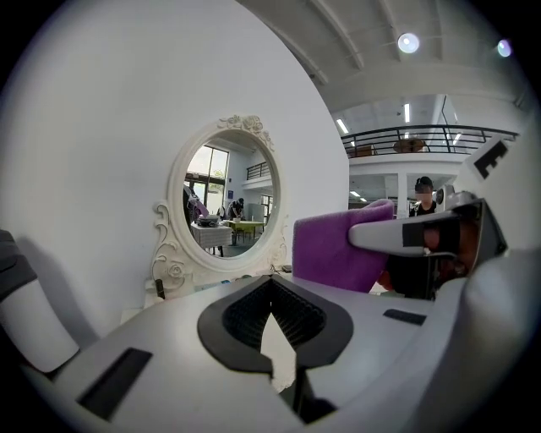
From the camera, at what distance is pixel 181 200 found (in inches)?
14.33

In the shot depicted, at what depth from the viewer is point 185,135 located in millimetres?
344

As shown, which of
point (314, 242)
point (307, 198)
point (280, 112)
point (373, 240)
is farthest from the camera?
point (307, 198)

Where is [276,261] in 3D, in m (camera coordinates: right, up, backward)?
(0.040, -0.255, -0.681)

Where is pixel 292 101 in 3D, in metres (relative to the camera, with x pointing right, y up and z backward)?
(0.157, 0.776, -0.685)

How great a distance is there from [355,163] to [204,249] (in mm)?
3942

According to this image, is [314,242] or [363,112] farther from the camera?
[363,112]

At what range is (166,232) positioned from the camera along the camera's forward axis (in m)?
0.342

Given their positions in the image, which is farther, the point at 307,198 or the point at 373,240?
the point at 307,198

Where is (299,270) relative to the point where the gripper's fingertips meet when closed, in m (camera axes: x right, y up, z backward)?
(0.029, -0.014, -0.038)

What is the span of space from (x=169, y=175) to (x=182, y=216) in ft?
0.457

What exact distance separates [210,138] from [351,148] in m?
4.213

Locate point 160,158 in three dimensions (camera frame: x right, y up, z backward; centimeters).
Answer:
(-34.0, 17.8, -30.6)

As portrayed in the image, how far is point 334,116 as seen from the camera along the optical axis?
3.446 m

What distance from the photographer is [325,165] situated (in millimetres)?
1041

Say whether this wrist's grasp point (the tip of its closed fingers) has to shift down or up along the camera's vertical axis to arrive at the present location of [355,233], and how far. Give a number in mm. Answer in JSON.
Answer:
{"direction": "up", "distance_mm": 35}

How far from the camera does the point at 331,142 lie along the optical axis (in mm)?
1155

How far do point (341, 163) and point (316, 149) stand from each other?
724mm

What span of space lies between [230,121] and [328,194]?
38.77 inches

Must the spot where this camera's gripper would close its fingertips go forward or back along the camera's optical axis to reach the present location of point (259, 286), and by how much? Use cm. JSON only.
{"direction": "back", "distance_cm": 2.2}

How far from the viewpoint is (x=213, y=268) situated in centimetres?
46.3

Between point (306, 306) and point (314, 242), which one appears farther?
point (314, 242)

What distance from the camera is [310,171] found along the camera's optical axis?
2.806 ft

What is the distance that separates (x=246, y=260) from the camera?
0.571 metres

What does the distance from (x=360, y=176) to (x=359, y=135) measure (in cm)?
127.6

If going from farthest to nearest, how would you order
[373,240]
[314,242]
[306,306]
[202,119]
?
[202,119] → [314,242] → [373,240] → [306,306]

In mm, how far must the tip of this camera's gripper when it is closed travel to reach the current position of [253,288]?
33
